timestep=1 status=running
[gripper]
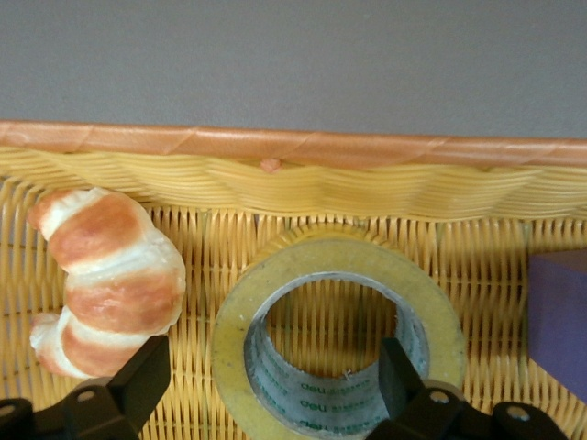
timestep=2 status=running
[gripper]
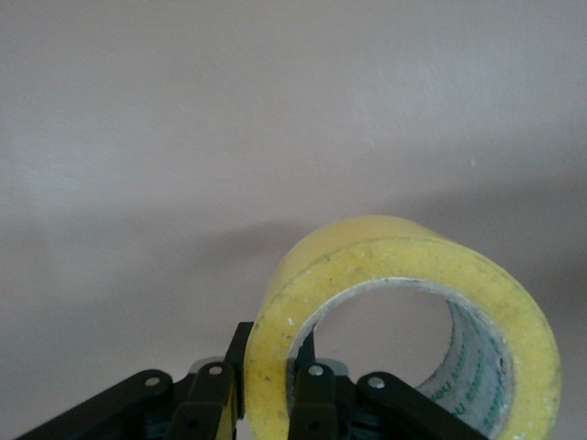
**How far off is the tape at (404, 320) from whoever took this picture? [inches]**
12.8

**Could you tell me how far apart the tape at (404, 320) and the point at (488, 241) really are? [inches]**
4.1

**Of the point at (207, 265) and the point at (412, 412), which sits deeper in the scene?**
point at (207, 265)

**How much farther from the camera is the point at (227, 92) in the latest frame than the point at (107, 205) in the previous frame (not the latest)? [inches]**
4.6

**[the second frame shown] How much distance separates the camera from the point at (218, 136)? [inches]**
11.3

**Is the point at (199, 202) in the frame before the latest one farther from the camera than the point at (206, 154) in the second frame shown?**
No.

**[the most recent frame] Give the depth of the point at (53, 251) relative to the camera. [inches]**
11.7

